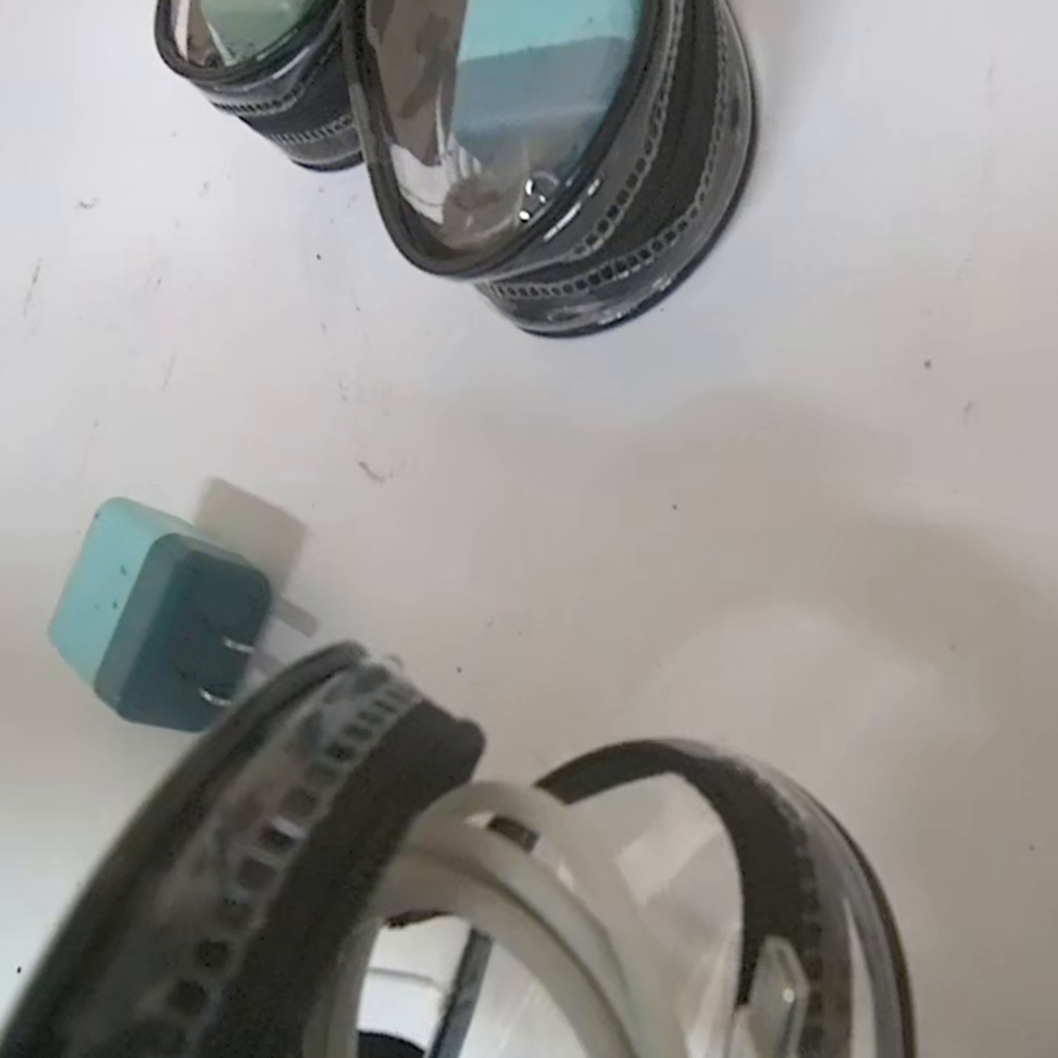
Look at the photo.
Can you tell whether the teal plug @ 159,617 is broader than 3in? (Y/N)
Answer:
N
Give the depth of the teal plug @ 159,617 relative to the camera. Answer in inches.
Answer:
Its depth is about 9.4in.
